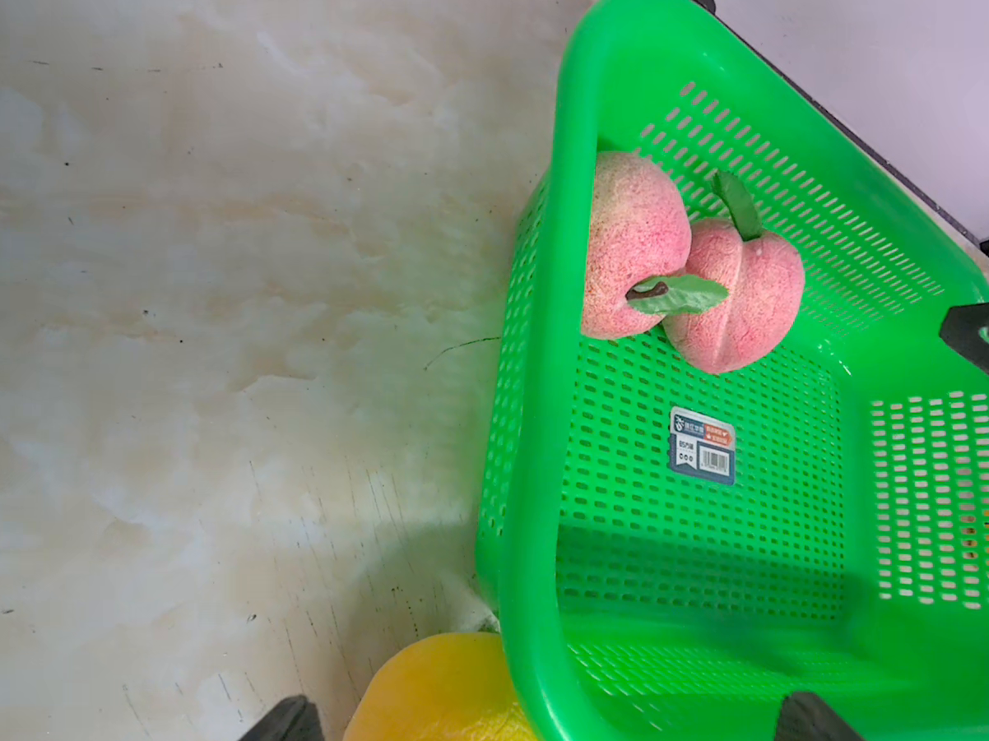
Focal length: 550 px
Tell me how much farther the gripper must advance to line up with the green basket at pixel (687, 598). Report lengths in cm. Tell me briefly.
Approximately 16.0 cm.

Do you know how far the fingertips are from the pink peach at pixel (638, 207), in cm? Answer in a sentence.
The gap is 17.9 cm.

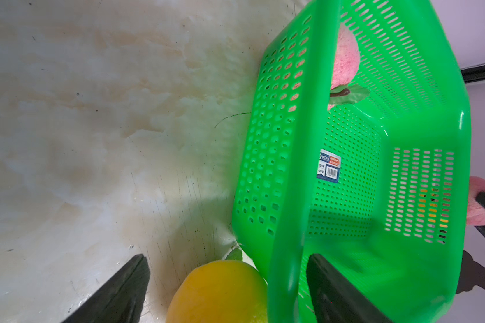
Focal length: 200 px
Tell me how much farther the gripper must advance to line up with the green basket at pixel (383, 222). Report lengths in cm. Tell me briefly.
Approximately 18.6 cm.

